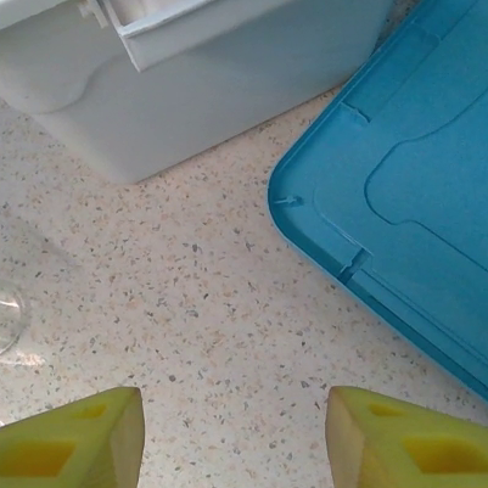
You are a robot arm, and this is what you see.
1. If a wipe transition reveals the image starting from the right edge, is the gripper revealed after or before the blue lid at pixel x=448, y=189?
After
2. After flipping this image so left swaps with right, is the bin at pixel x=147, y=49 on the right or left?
Right
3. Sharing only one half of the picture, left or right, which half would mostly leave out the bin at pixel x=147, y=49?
Right
